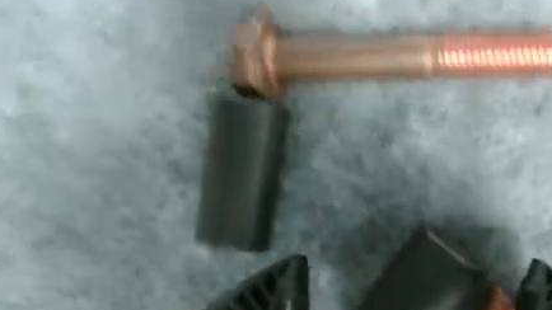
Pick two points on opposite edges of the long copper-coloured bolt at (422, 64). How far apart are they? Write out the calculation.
Real span ≈ 6.8 cm
Opposite edges: (235, 50), (539, 74)
Apparent span = √((539 - 235)² + (74 - 50)²) = 305 px
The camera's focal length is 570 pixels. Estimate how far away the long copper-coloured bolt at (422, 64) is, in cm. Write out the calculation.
Distance = focal length · real span / apparent span = 570 · 6.8 / 305 = 12.7 cm
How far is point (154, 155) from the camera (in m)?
0.15
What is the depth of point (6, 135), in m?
0.16
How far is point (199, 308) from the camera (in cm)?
14.5
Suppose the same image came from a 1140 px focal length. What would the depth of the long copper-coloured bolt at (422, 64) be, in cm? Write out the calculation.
Distance = focal length · real span / apparent span = 1140 · 6.8 / 305 = 25.4 cm
